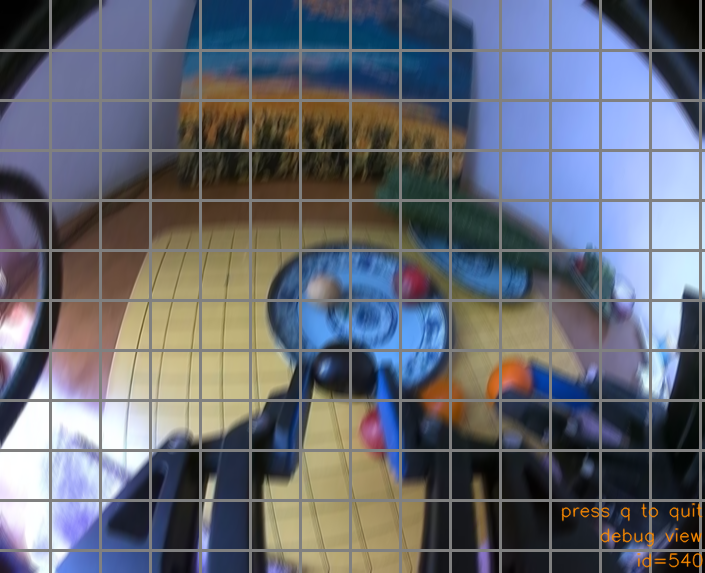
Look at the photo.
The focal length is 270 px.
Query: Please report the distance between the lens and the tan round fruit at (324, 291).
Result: Estimated at 196 millimeters.
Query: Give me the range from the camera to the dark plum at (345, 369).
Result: That's 111 millimeters.
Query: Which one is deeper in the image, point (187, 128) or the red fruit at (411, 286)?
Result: Farther: point (187, 128)
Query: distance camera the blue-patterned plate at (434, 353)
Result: Estimated at 194 millimeters.
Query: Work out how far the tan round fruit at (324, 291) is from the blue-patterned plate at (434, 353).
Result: Around 95 millimeters.
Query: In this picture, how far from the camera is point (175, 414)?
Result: Approximately 137 millimeters.
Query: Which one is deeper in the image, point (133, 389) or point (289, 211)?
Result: My answer is point (289, 211).
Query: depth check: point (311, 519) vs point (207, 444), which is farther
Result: Point (311, 519) is further away.
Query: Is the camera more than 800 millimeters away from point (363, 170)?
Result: no
